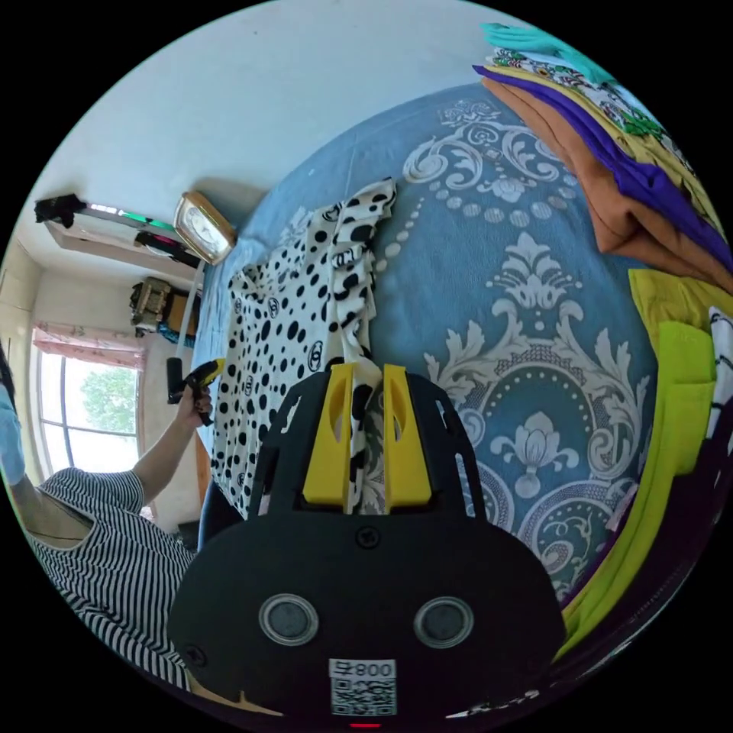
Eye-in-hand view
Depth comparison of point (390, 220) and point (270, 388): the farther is point (270, 388).
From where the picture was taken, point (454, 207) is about 18.9cm away.
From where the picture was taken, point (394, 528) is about 4.6cm away.
